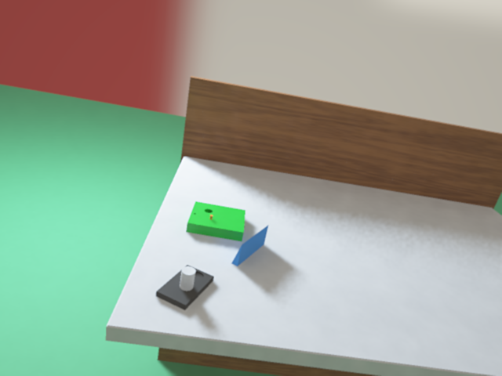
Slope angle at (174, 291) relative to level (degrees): 0
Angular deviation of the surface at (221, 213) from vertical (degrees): 90
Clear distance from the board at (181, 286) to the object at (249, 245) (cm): 6.8
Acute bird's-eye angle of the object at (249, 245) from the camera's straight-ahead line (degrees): 25
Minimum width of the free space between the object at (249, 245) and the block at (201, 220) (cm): 2.6
